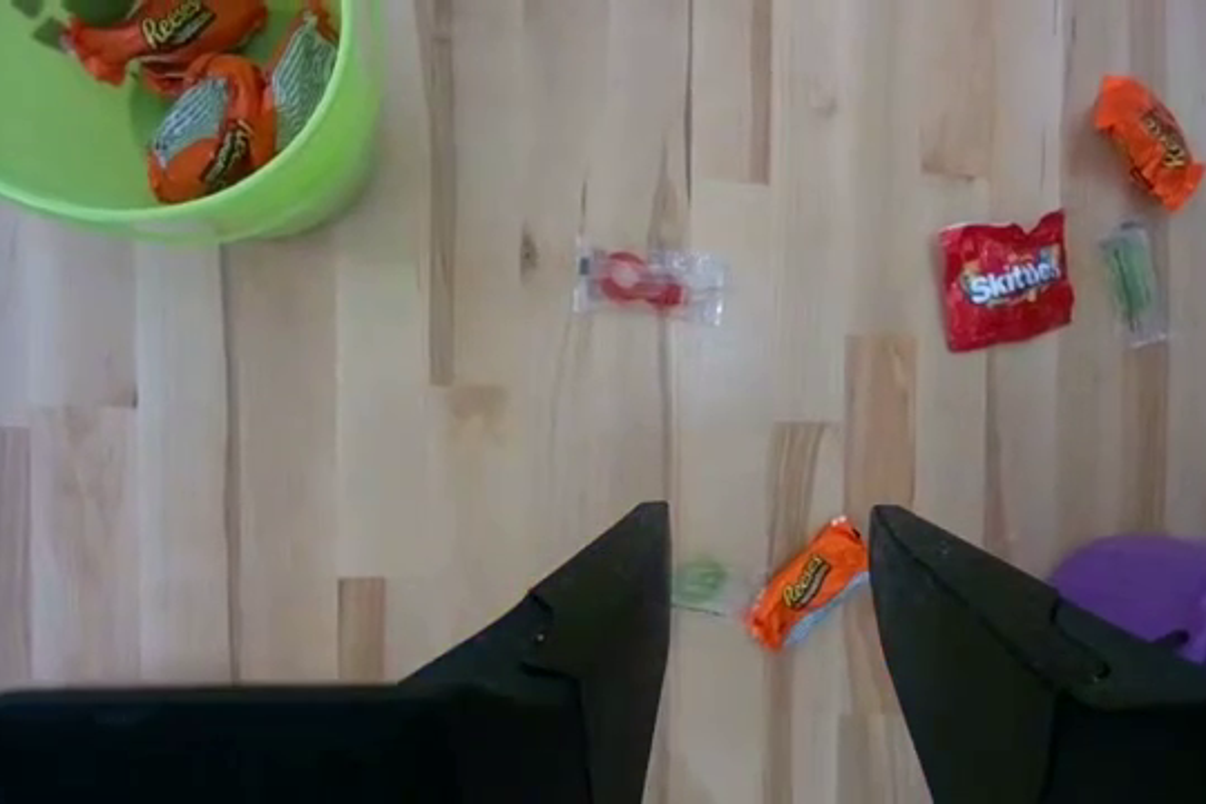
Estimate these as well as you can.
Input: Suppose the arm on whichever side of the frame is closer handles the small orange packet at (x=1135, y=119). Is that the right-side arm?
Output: yes
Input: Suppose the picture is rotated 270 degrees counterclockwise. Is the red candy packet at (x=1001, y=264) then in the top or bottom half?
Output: bottom
